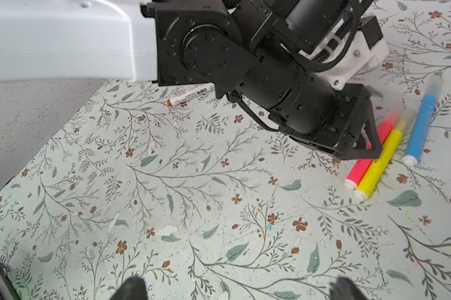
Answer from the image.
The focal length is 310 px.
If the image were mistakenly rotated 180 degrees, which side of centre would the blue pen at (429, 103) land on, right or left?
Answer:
left
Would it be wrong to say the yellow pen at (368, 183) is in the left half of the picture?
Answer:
yes
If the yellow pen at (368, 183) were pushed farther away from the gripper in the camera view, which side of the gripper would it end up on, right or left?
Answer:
right
